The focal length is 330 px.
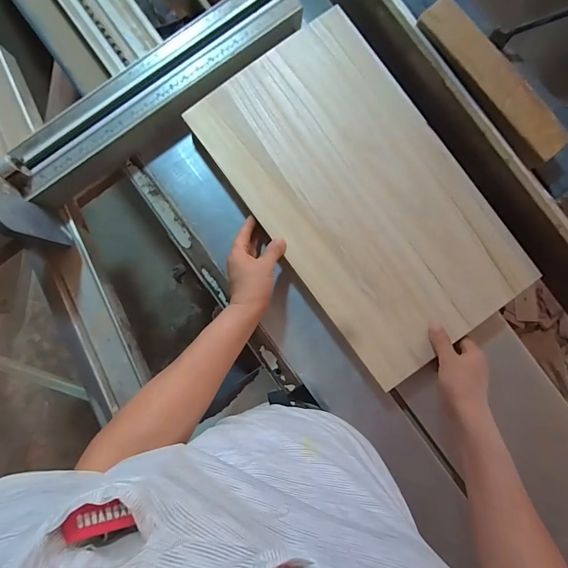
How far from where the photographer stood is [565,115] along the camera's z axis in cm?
58.1

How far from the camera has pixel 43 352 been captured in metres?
1.369

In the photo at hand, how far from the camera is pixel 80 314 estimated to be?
60.1 cm

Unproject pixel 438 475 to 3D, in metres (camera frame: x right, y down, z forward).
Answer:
(0.253, 0.313, 0.543)

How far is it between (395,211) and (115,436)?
49.7 cm

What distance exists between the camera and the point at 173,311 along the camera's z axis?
1533mm

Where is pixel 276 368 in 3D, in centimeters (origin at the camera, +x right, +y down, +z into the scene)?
(-1.4, 15.0, 59.0)

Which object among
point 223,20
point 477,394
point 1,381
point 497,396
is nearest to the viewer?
point 477,394

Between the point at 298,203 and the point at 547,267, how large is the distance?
0.419 meters

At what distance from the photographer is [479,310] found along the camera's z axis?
537mm

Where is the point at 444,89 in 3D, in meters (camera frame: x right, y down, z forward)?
(0.251, -0.303, 0.526)

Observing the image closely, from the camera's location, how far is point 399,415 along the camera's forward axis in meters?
0.581

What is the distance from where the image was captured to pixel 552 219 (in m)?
0.500

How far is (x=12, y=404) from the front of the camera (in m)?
1.420

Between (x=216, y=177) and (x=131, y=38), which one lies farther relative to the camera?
(x=131, y=38)

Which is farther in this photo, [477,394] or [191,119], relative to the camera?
[191,119]

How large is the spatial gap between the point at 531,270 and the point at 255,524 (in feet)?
1.791

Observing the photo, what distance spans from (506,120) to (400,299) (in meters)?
0.305

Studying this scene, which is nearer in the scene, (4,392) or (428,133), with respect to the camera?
(428,133)

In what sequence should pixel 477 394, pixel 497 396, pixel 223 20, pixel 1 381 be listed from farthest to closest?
pixel 1 381, pixel 497 396, pixel 223 20, pixel 477 394

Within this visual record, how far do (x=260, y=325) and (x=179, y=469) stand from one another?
0.342m

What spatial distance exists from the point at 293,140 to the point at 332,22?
0.684 feet

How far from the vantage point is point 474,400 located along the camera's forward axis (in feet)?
1.528
